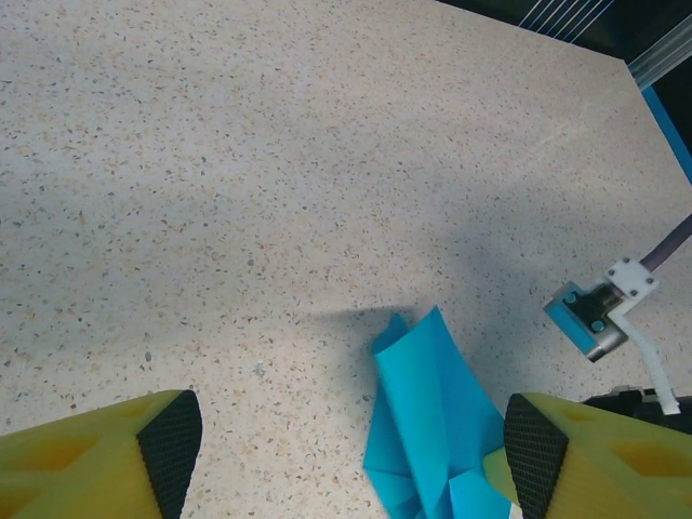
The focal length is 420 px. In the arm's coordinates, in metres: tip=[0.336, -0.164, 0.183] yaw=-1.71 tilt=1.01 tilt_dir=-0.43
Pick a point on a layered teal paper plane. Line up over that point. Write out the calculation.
Layered teal paper plane: at (450, 446)
Going straight down, the gripper lands at: (222, 448)
Offset right in the image ≈ 0.141 m
Offset up in the image ≈ 0.006 m
Image right, in the arm's axes = (cos(yaw), sin(yaw)) = (cos(-1.71), sin(-1.71)) = (-0.139, -0.990)
Image up, in the arm's axes = (-sin(yaw), cos(yaw)) = (0.990, -0.139)
Move = offset right · image right + offset up · image up = 0.141 · (-0.139, -0.990) + 0.006 · (0.990, -0.139) = (-0.014, -0.140) m
Target = tip + move = (0.336, -0.164) + (-0.014, -0.140) = (0.322, -0.304) m
Length of the move = √((-0.014)² + (-0.140)²) = 0.141 m
Already lined up (within 0.02 m)? 0.141 ≥ 0.02, so no
